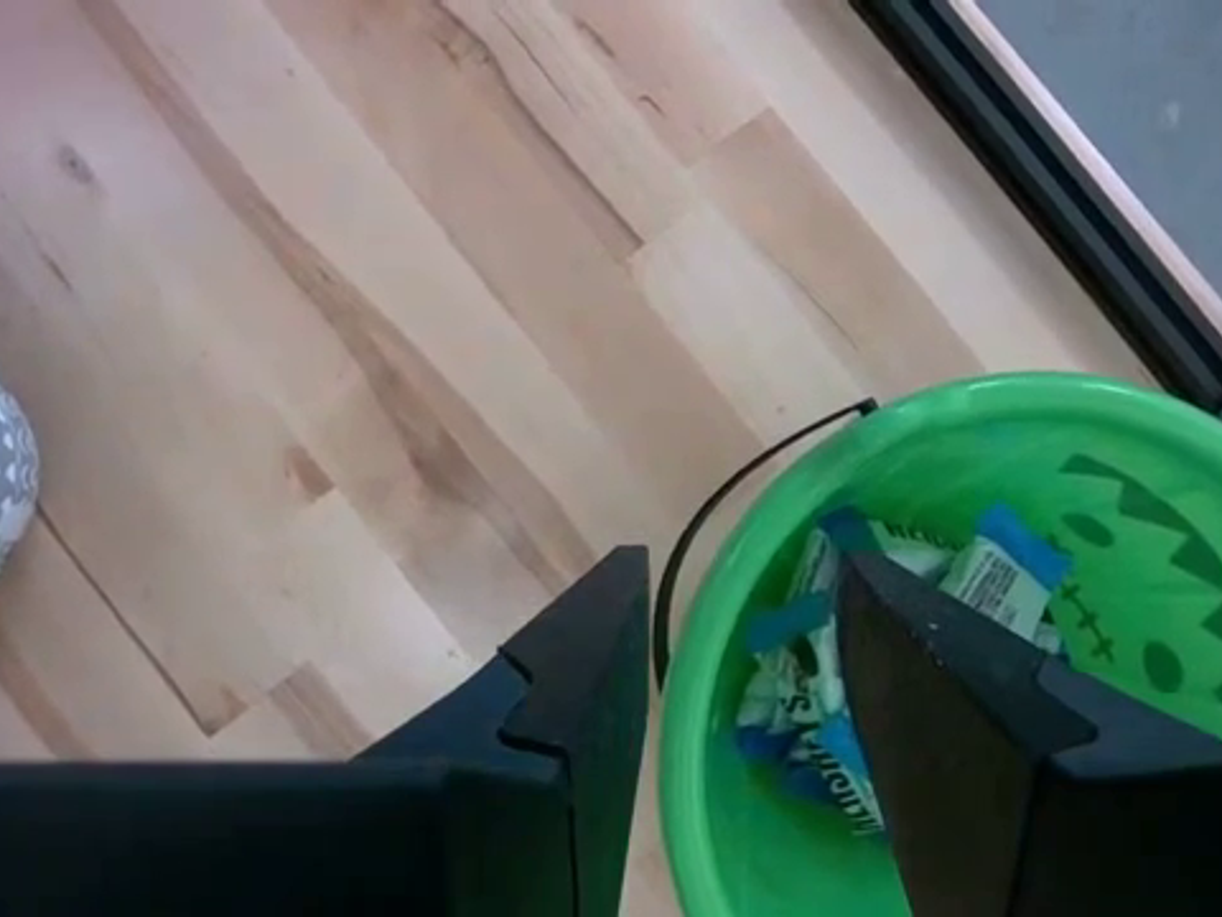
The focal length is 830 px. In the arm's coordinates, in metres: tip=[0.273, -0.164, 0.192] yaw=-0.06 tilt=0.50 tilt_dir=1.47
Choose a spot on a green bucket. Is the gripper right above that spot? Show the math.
Green bucket: pixel (1073, 638)
Spot straight below the gripper: (730, 586)
Offset right in the picture: about 0.120 m
Offset up in the picture: about -0.019 m
Picture right, in the arm's axes = (cos(yaw), sin(yaw)) = (cos(-0.06), sin(-0.06)) = (0.998, -0.060)
Picture up, in the arm's axes = (-sin(yaw), cos(yaw)) = (0.060, 0.998)
Move = offset right * picture right + offset up * picture up = 0.120 * (0.998, -0.060) + (-0.019) * (0.060, 0.998) = (0.119, -0.026) m
New position = tip + move = (0.273, -0.164) + (0.119, -0.026) = (0.392, -0.190) m
Length of the move = sqrt(0.119^2 + (-0.026)^2) = 0.122 m
Lined up (within 0.02 m)? 0.122 >= 0.02, so no
